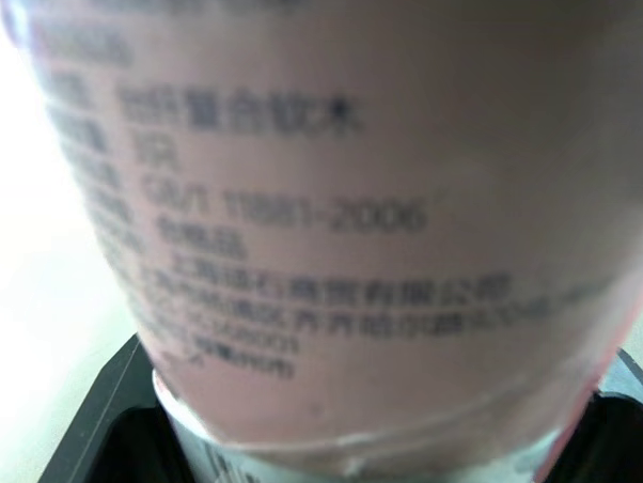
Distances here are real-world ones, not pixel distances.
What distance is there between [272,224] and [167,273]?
2.1 cm

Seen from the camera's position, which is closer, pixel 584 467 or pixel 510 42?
pixel 510 42

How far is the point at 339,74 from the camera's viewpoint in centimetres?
4.4

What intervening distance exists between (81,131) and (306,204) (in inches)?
1.52

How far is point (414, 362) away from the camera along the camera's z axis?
0.06 m

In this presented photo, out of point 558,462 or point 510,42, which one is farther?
point 558,462

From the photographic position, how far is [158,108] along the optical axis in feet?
0.17

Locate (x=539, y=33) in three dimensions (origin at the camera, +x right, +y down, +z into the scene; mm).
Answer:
(22, -21, 40)

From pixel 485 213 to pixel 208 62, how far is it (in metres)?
0.04

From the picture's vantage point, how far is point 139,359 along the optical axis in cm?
6.3

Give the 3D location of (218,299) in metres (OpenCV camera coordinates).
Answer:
(-0.015, 0.009, 0.062)

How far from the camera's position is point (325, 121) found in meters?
0.05

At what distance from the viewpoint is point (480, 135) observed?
44mm

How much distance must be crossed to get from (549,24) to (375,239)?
1.14 inches

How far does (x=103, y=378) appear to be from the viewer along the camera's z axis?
0.06m

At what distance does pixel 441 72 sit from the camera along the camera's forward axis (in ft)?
0.14

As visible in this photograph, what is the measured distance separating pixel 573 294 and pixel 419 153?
0.101ft

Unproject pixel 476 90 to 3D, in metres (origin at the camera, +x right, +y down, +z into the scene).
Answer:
(0.016, -0.015, 0.042)

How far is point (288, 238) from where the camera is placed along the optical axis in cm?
5.5

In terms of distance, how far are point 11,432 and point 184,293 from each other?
68 mm
